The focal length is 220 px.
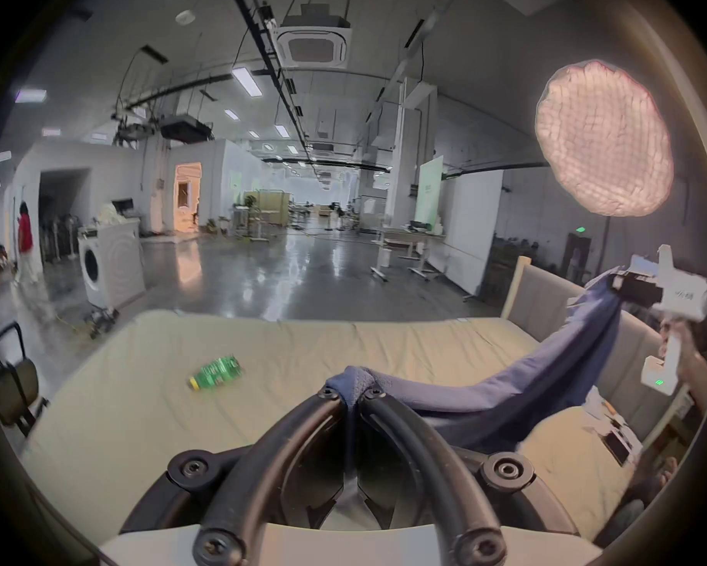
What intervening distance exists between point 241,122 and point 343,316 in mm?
6978

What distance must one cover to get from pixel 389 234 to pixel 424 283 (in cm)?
98.1

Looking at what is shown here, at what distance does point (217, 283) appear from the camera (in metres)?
2.411

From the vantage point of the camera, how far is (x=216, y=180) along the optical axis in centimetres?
507.0

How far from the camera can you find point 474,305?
107.23 inches

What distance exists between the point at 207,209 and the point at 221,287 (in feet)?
14.982

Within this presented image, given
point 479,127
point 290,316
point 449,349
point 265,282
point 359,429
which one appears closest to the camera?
point 359,429

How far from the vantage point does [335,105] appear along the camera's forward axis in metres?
5.646

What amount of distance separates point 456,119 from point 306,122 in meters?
4.841

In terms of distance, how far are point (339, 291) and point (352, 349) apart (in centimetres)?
187.0

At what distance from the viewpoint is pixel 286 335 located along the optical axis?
0.841m

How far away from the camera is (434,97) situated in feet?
14.977

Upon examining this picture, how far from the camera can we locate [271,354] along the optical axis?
70.9 cm

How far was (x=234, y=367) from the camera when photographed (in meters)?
0.591

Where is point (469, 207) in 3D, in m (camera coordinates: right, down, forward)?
(1.712, -1.104, 2.837)

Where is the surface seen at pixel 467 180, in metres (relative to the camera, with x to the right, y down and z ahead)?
(1.758, -1.579, 2.871)

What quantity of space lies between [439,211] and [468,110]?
4.897m

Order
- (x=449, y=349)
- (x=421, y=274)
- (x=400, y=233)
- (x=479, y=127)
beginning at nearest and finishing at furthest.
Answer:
(x=449, y=349) → (x=400, y=233) → (x=421, y=274) → (x=479, y=127)

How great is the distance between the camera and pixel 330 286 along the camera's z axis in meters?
2.777

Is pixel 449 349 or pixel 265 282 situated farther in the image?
pixel 265 282

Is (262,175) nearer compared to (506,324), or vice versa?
(506,324)

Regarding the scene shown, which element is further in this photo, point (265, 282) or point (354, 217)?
point (354, 217)

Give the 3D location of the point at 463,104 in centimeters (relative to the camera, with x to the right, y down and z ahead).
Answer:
(352.3, -567.7, 487.0)
